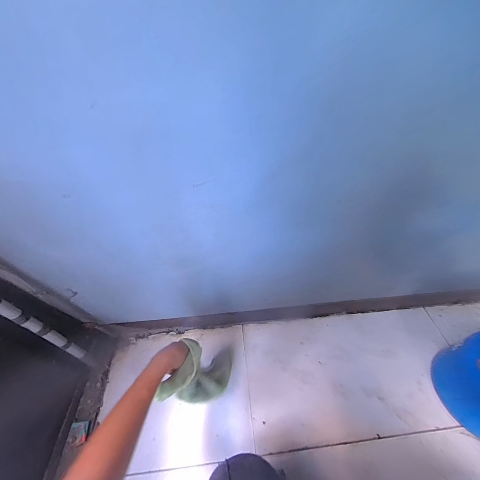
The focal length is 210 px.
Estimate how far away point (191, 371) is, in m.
0.443
